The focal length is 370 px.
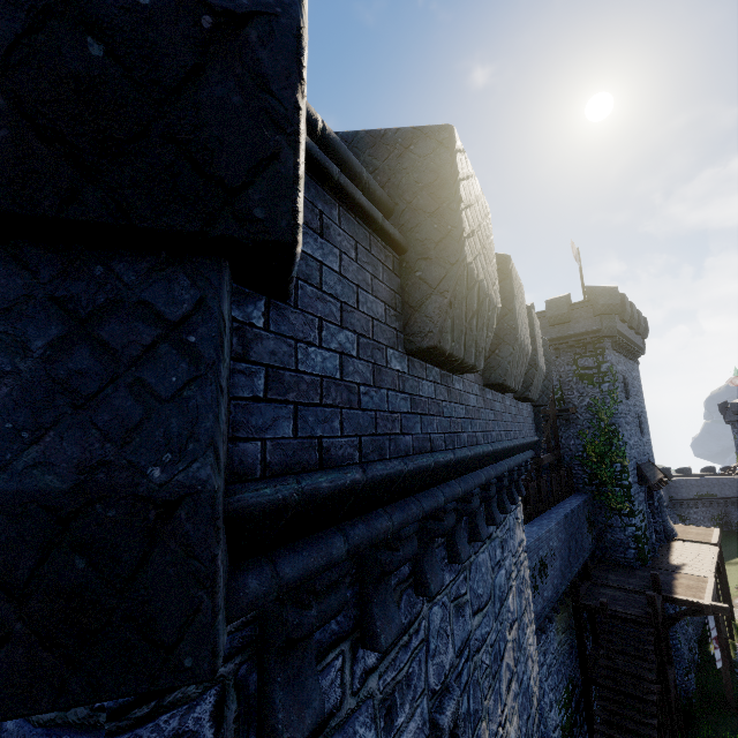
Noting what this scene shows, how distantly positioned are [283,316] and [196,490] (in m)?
0.84

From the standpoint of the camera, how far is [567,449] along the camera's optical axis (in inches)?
976

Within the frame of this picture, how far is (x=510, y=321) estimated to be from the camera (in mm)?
4941

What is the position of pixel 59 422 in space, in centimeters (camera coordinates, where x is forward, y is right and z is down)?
(104, -87, 15)

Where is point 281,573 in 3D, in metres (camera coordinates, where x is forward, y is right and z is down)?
(1.57, -0.37, 0.87)

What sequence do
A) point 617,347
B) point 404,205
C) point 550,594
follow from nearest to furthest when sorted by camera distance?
point 404,205 → point 550,594 → point 617,347

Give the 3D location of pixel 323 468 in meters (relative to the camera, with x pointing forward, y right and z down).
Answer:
(1.79, -0.22, 0.49)

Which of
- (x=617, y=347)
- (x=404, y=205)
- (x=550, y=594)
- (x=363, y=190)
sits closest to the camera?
(x=363, y=190)

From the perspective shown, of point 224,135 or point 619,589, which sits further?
point 619,589

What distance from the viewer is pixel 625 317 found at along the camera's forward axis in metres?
25.0

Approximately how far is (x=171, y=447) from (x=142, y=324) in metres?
0.39

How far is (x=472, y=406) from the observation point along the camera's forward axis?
4.37 metres

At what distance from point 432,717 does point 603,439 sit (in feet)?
79.8

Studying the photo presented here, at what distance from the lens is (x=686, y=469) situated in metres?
53.9

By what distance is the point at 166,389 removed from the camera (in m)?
1.12

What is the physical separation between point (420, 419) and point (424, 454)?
0.28 m

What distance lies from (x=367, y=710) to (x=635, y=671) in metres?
17.9

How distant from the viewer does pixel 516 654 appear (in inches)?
269

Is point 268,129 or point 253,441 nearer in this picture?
point 268,129

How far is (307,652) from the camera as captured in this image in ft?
6.75

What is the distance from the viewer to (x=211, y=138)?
1101 millimetres

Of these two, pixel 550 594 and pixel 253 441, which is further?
pixel 550 594

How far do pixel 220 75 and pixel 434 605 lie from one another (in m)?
4.55
